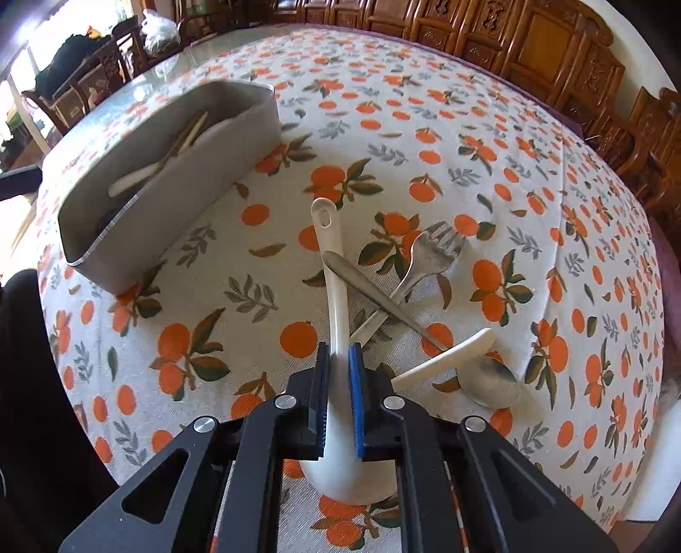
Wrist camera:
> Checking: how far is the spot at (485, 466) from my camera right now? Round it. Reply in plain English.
The camera is 5 centimeters from the spot at (485, 466).
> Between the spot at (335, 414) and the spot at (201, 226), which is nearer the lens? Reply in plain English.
The closer one is the spot at (335, 414).
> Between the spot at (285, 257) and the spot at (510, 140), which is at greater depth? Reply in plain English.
The spot at (510, 140) is the more distant one.
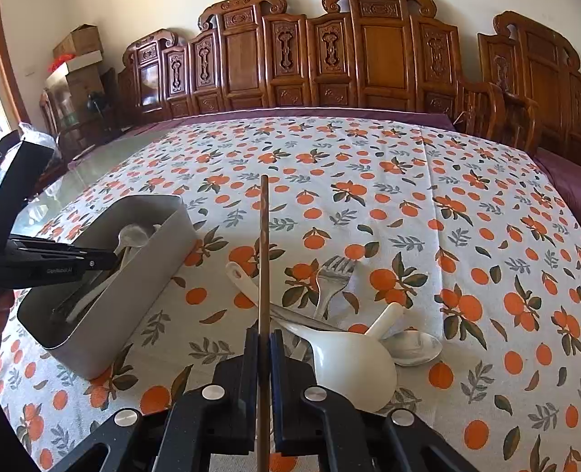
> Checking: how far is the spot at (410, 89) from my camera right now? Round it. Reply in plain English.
The camera is 104 centimeters from the spot at (410, 89).
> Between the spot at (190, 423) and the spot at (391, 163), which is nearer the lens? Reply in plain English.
The closer one is the spot at (190, 423).
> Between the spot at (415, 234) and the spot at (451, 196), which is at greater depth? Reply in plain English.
The spot at (451, 196) is the more distant one.
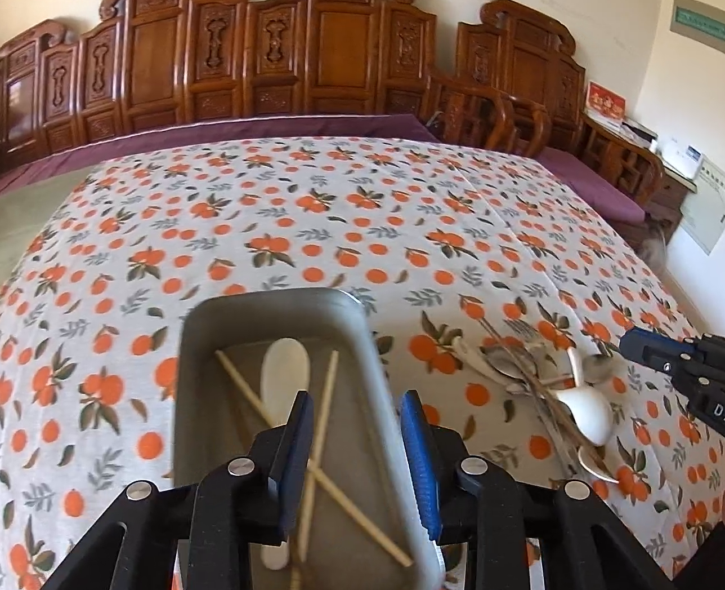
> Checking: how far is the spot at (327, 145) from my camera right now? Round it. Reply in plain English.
The camera is 60 centimeters from the spot at (327, 145).
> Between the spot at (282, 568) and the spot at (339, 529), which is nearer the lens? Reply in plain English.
The closer one is the spot at (282, 568).
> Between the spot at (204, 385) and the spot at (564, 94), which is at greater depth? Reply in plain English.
The spot at (564, 94) is the more distant one.
